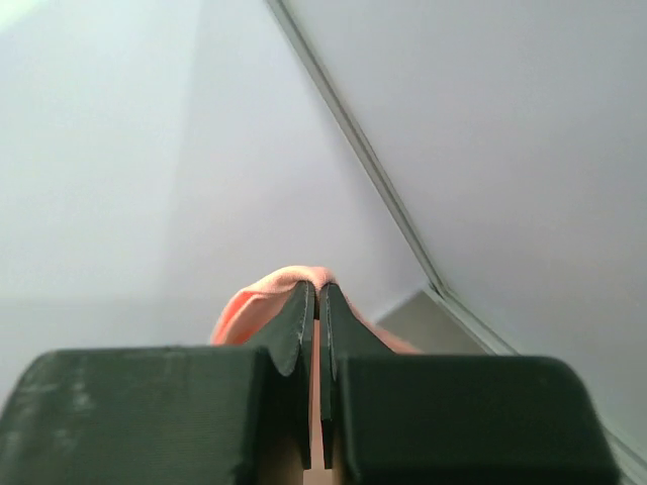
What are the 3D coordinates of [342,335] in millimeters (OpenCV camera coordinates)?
(4, 21, 90)

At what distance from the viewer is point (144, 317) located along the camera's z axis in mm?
886

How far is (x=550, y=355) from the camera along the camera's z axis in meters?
0.641

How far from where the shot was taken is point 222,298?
0.922 m

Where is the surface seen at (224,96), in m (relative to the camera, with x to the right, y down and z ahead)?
(-0.193, -0.281, 0.760)

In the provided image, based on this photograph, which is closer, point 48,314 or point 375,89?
point 375,89

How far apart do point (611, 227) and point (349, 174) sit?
0.591 m

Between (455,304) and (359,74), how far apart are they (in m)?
0.548

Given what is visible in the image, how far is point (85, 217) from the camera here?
77.3cm

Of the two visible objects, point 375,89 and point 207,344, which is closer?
point 375,89

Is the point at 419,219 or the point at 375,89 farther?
the point at 419,219

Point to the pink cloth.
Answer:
(258, 297)

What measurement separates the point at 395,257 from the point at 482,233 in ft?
1.319

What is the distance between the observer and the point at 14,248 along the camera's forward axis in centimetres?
75.8

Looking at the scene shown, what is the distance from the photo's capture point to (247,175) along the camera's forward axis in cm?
83.1

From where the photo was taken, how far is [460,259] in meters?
0.767

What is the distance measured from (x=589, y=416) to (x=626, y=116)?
13.03 inches

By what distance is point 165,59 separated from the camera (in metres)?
0.705
